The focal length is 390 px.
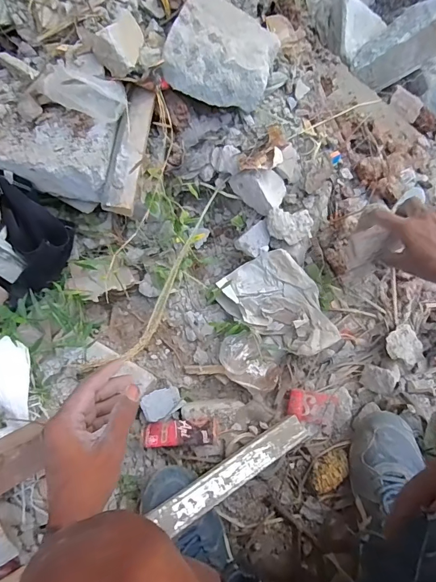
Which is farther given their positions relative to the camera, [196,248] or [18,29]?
[196,248]

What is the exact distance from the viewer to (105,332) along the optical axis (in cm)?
64.1

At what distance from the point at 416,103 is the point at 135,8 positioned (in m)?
0.591

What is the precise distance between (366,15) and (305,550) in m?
1.010

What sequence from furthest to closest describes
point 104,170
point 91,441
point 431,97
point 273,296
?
point 431,97 > point 273,296 > point 104,170 > point 91,441

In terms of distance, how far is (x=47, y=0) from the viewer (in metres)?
0.473

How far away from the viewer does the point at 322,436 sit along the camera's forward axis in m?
0.594

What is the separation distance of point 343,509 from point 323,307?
28.6cm

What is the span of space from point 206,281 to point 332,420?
0.295 meters

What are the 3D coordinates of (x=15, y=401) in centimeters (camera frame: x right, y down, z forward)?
(-26.1, 14.2, 50.6)

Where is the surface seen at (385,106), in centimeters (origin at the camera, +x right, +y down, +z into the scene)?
(33.5, -36.9, 78.7)

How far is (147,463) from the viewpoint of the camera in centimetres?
56.9

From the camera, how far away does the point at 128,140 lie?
0.514 m

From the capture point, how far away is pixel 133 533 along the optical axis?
188 mm

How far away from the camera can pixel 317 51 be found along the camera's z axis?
826mm

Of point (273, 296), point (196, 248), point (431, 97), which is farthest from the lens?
point (431, 97)

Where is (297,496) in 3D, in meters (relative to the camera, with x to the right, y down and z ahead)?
(0.114, 0.293, 0.561)

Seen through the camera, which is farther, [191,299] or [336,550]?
[191,299]

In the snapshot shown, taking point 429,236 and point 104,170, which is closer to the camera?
point 429,236

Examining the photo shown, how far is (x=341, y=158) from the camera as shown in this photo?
0.659m

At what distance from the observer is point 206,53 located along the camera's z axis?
526 mm

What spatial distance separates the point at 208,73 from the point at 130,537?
0.544m

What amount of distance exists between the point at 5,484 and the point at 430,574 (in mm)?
443
